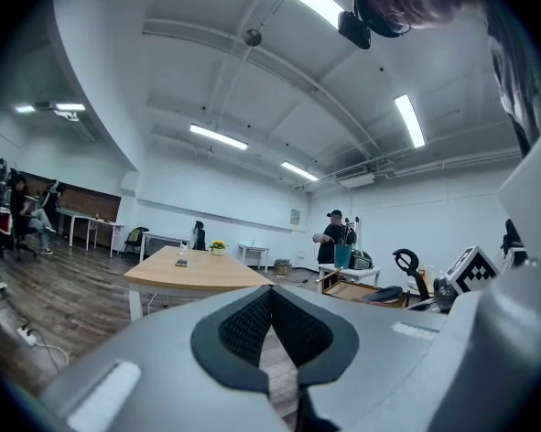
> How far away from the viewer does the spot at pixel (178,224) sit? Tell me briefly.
From the lens, the spot at pixel (178,224) is about 3.166 m away.
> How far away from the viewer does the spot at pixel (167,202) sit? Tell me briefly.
From the lens, the spot at pixel (167,202) is about 3.002 m away.
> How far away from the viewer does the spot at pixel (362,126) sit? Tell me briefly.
From the lens, the spot at pixel (362,126) is about 2.311 m away.
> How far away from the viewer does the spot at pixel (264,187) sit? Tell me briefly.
From the lens, the spot at pixel (264,187) is about 4.449 m away.
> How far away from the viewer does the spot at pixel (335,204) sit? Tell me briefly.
From the lens, the spot at pixel (335,204) is about 4.386 m away.
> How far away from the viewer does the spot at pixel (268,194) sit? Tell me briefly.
From the lens, the spot at pixel (268,194) is about 4.527 m away.
